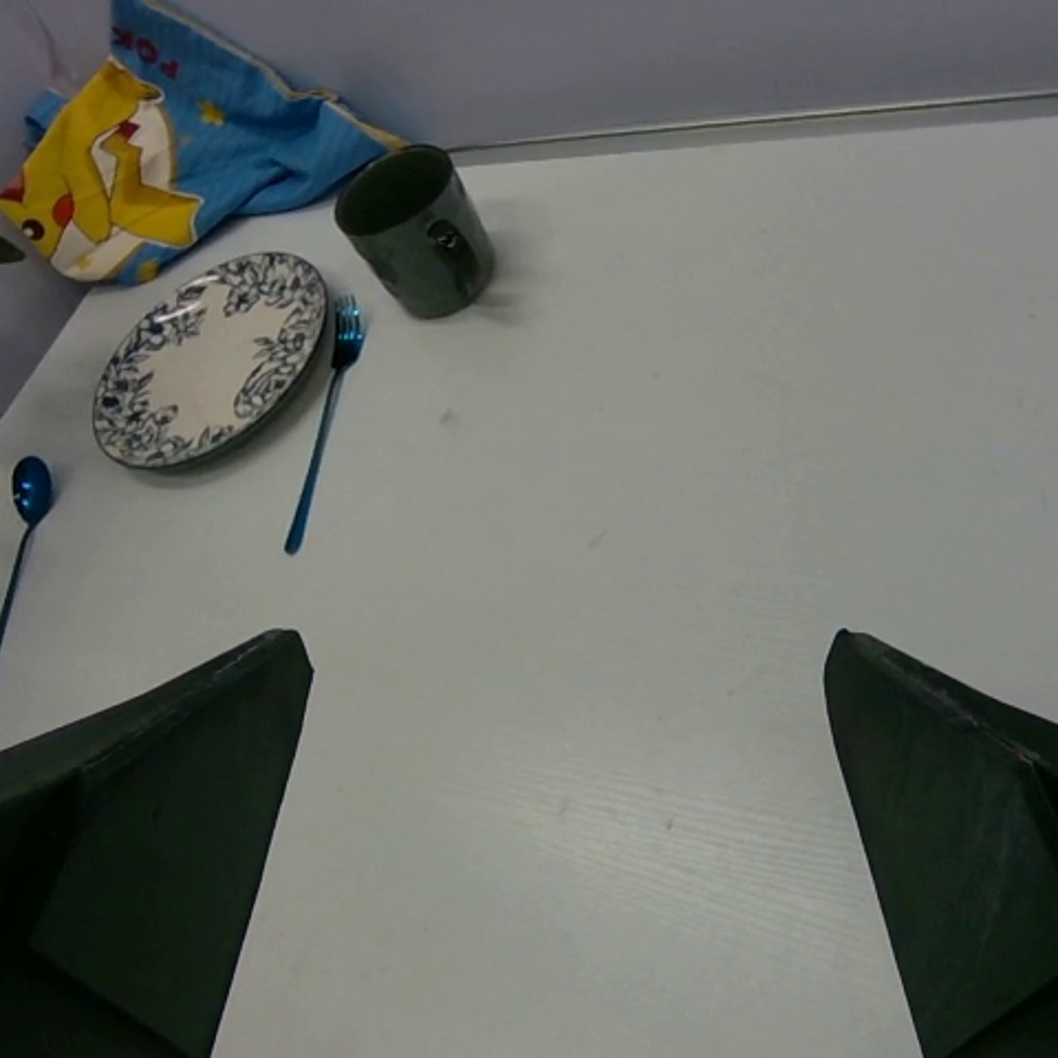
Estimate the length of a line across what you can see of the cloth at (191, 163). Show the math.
Actual size ≈ 23.8 cm
Edge pixels: (115, 278), (259, 62)
Size in pixels = √((259 - 115)² + (278 - 62)²) = 260 px
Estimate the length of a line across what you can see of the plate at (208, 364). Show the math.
Actual size ≈ 21.2 cm
Edge pixels: (104, 448), (319, 276)
Size in pixels = √((319 - 104)² + (448 - 276)²) = 275 px
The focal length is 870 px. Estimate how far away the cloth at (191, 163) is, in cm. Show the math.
Depth = focal length × actual size / size in pixels = 870 × 23.8 / 260 = 79.6 cm
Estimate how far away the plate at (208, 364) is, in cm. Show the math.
Depth = focal length × actual size / size in pixels = 870 × 21.2 / 275 = 67.1 cm
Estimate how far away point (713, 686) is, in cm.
41.8
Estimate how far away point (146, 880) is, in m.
0.09
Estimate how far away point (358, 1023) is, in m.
0.39
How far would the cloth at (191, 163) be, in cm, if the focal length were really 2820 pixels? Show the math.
Depth = focal length × actual size / size in pixels = 2820 × 23.8 / 260 = 258.1 cm
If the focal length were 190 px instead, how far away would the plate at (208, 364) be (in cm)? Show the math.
Depth = focal length × actual size / size in pixels = 190 × 21.2 / 275 = 14.6 cm
